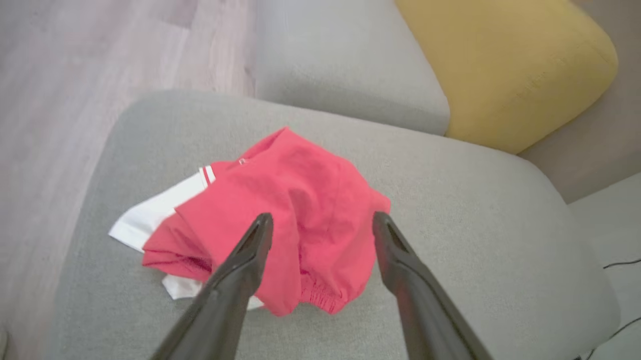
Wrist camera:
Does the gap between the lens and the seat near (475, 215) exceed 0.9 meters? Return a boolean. False
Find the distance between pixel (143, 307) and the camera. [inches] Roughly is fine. 10 inches
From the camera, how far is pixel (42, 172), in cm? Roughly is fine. 61 centimeters
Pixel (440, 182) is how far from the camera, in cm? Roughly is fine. 56 centimeters
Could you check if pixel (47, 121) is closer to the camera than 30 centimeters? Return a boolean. False
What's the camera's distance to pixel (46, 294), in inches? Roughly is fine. 19 inches
